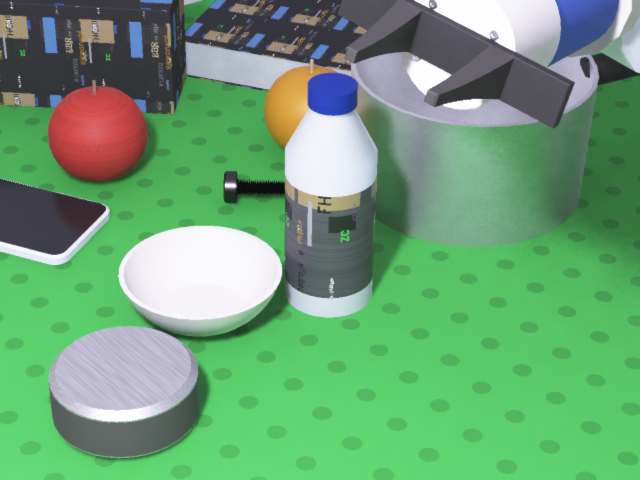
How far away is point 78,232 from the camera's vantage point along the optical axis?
3.393 ft

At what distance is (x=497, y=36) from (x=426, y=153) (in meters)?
0.306

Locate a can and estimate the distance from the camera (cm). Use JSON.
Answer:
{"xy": [124, 392], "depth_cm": 85.3}

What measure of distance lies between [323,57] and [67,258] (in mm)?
295

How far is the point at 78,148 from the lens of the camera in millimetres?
1064

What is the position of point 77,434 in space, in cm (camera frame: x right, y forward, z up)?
(-13.5, 85.3, -10.8)

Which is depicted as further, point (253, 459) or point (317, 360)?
point (317, 360)

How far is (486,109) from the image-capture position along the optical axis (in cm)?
116.3

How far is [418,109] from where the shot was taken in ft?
3.804

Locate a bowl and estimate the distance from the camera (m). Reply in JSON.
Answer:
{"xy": [200, 279], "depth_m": 0.995}

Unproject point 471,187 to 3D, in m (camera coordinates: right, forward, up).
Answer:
(0.100, 1.014, 0.035)

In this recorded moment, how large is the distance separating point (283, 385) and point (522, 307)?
17.2cm

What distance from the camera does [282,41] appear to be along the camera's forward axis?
1223 millimetres

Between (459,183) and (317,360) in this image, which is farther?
(459,183)

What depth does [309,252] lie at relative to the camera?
0.948m

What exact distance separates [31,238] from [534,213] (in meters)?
0.339

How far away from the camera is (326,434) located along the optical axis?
0.879 metres

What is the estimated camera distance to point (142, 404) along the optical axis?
0.845 m

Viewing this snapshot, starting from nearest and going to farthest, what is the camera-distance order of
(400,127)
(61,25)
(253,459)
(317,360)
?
(253,459), (317,360), (400,127), (61,25)
